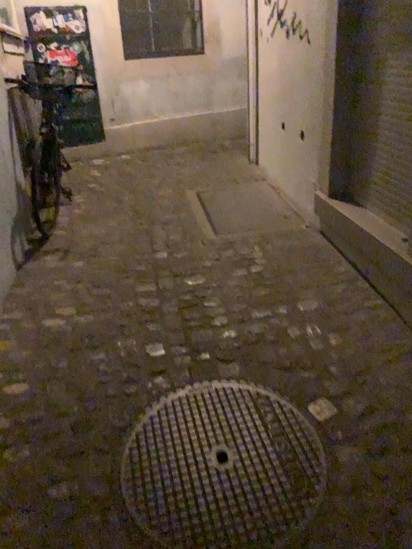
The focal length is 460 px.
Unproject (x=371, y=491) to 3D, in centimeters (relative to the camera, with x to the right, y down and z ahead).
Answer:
(50, 67, 139)

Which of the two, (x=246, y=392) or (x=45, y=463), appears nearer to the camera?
(x=45, y=463)

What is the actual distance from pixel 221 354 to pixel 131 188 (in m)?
2.39

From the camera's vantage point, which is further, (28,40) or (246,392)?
(28,40)

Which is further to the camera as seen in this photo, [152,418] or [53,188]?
[53,188]

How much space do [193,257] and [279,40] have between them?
70.6 inches

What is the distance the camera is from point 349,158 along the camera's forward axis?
2.64 m

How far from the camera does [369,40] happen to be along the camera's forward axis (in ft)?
7.53

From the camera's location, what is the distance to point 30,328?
2189 mm

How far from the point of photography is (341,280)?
95.5 inches

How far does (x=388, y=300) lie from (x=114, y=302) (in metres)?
1.36

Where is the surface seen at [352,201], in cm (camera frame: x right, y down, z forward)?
(85, -39, 266)

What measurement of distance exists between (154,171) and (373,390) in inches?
128

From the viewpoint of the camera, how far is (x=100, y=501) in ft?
4.64

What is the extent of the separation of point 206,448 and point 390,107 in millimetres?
1711

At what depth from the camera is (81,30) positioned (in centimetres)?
449

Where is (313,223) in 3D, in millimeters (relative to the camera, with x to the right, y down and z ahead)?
(723, -304, 3066)

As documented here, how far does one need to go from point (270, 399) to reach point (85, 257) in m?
1.58

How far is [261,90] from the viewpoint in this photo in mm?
3936

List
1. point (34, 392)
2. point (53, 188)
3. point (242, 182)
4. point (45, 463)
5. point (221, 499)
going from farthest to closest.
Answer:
1. point (242, 182)
2. point (53, 188)
3. point (34, 392)
4. point (45, 463)
5. point (221, 499)

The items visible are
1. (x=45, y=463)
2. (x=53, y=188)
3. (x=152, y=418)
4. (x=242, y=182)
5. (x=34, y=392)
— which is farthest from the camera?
(x=242, y=182)

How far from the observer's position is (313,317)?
217cm

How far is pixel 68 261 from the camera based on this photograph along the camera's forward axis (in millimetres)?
2787
